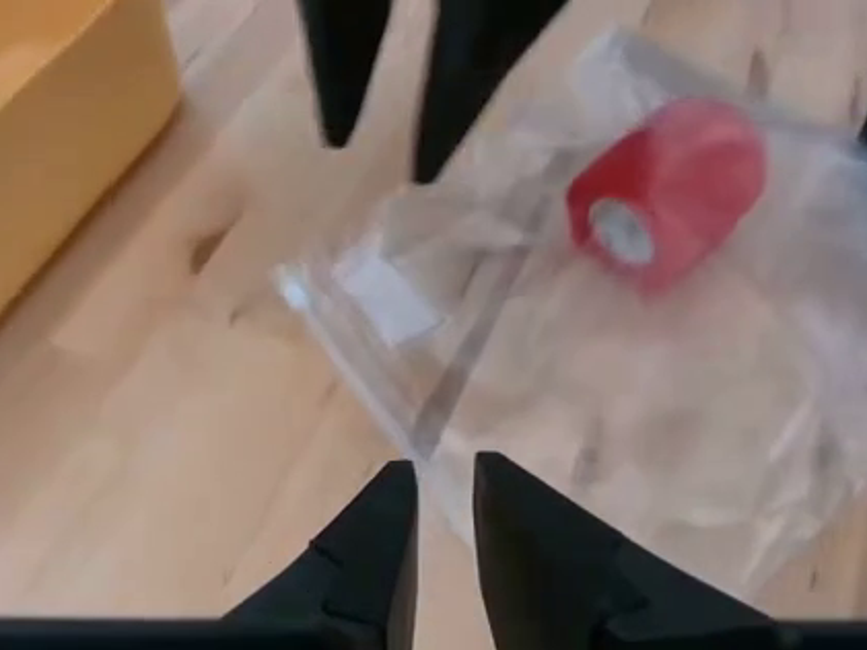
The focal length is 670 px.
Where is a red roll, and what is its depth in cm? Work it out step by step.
Location: (666, 194)
Edges: (625, 135), (716, 247)
Size in pixels = √((716 − 625)² + (247 − 135)²) = 144 px
Actual size ≈ 5.4 cm
Depth = focal length × actual size / size in pixels = 670 × 5.4 / 144 = 25.1 cm
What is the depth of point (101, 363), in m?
0.293
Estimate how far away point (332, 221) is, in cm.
31.9
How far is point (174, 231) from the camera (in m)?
0.329
